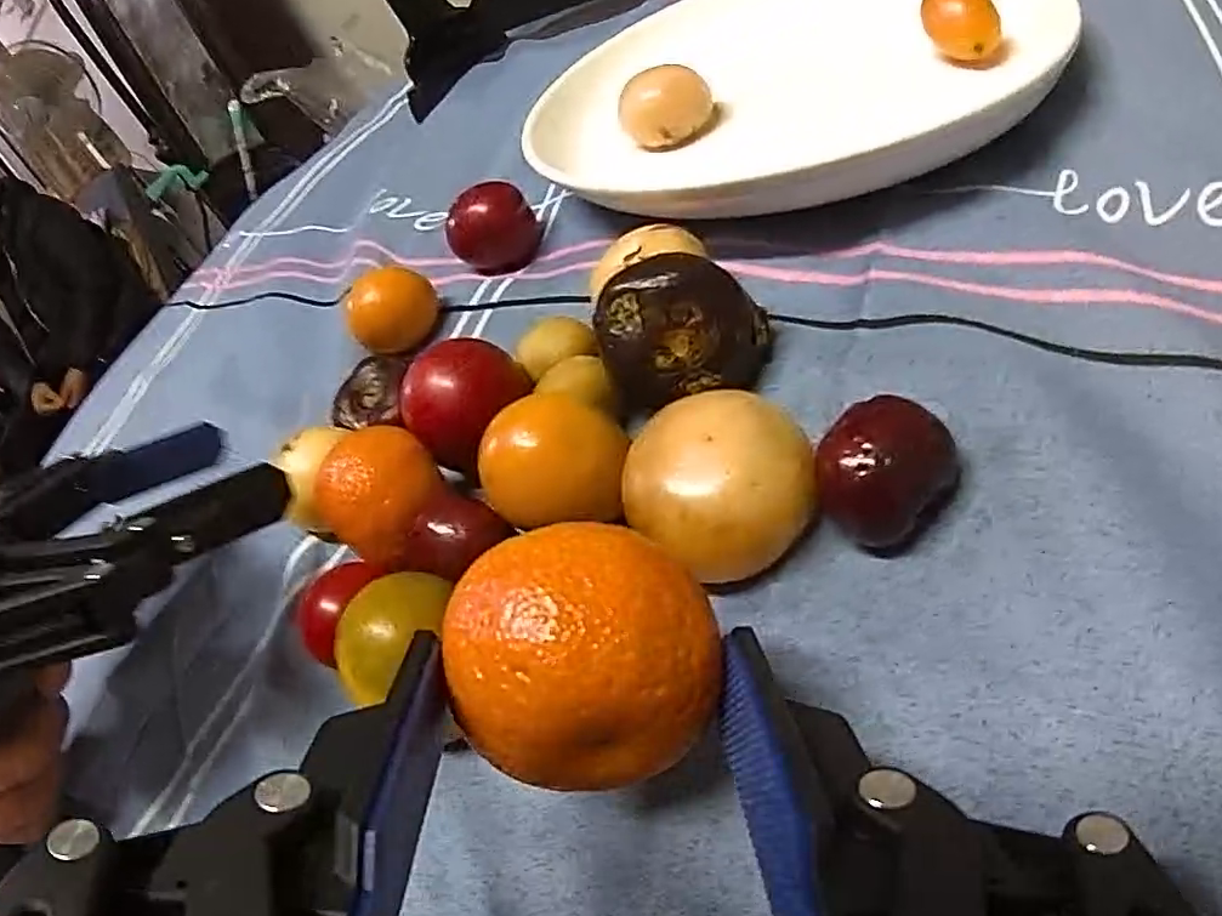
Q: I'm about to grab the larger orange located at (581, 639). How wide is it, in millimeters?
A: Something like 43 millimeters.
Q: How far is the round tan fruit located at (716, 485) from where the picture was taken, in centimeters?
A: It's roughly 15.7 centimeters from the lens.
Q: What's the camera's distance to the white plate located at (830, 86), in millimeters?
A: Approximately 290 millimeters.
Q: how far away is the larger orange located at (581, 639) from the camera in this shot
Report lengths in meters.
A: I'd say 0.105 meters.
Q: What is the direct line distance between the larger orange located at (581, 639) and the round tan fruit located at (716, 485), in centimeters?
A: roughly 6.2 centimeters
